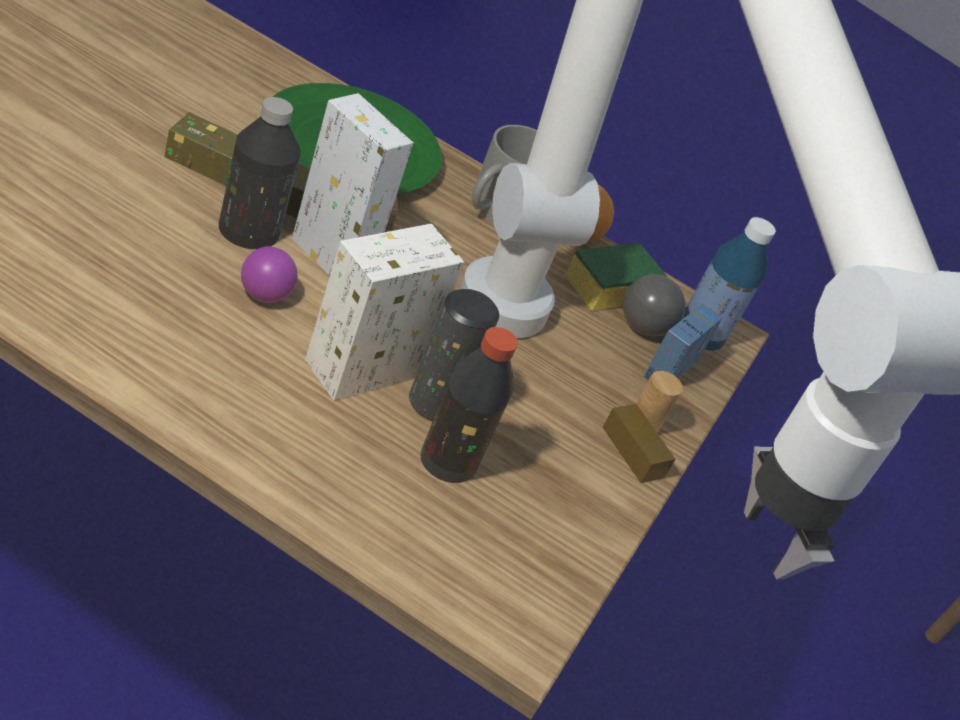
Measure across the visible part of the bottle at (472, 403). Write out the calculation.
Actual size ≈ 5.5 cm
Edge pixels: (444, 392), (501, 416)
Apparent size = √((501 - 444)² + (416 - 392)²) = 62 px
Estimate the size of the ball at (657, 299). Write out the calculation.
Actual size ≈ 6.7 cm
Edge pixels: (631, 326), (674, 283)
Apparent size = √((674 - 631)² + (326 - 283)²) = 61 px
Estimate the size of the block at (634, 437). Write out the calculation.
Actual size ≈ 8.4 cm
Edge pixels: (614, 408), (662, 477)
Apparent size = √((662 - 614)² + (477 - 408)²) = 84 px
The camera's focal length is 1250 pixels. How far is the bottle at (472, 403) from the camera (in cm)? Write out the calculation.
Distance = focal length · actual size / apparent size = 1250 · 5.5 / 62 = 110.9 cm
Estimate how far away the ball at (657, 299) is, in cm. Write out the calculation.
Distance = focal length · actual size / apparent size = 1250 · 6.7 / 61 = 137.3 cm
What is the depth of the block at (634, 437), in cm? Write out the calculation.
Distance = focal length · actual size / apparent size = 1250 · 8.4 / 84 = 125.0 cm
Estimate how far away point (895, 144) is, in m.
3.755
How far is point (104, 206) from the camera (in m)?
1.298
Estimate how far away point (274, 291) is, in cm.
123.6
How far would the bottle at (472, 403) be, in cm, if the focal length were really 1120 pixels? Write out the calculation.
Distance = focal length · actual size / apparent size = 1120 · 5.5 / 62 = 99.4 cm
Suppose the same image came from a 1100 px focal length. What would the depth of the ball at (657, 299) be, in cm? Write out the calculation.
Distance = focal length · actual size / apparent size = 1100 · 6.7 / 61 = 120.8 cm
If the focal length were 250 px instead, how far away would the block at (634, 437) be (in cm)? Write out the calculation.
Distance = focal length · actual size / apparent size = 250 · 8.4 / 84 = 25.0 cm
